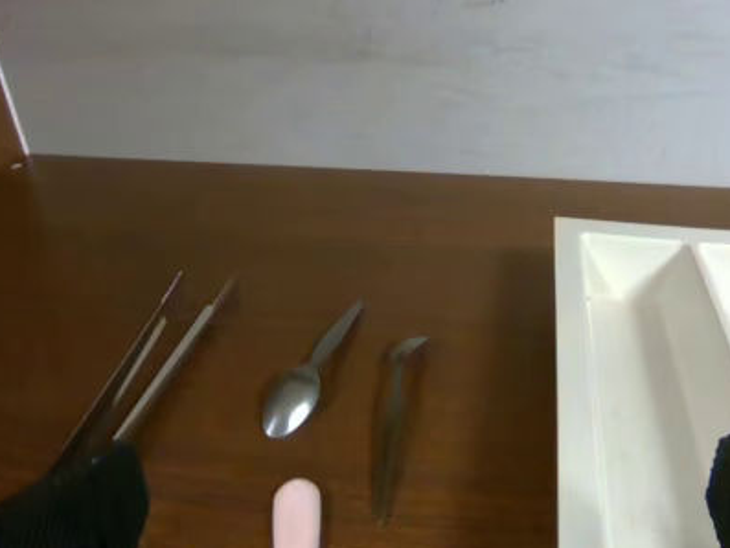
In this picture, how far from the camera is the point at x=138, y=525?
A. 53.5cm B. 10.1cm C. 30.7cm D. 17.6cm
B

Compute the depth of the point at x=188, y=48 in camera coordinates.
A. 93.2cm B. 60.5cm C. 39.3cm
B

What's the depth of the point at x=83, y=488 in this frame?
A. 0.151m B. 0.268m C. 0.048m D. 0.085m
D

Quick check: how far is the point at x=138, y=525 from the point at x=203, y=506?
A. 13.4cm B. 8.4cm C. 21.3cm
C

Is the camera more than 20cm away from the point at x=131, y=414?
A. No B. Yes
B

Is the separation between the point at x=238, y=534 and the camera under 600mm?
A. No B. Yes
B

